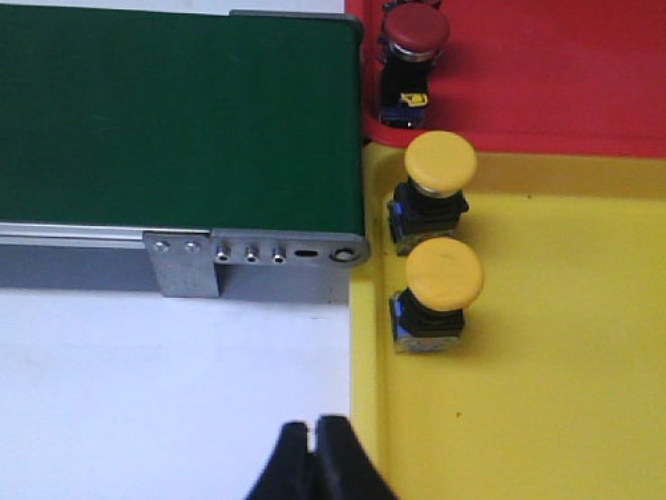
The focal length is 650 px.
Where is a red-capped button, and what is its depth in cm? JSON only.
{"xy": [416, 27], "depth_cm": 38.0}
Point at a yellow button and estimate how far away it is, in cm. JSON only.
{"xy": [443, 267], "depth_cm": 31.0}
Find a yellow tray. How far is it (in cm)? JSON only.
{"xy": [561, 447], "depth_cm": 34.8}
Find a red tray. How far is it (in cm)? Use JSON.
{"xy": [558, 71], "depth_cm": 47.3}
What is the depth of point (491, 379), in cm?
36.4
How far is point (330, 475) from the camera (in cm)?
9.1
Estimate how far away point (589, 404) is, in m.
0.359
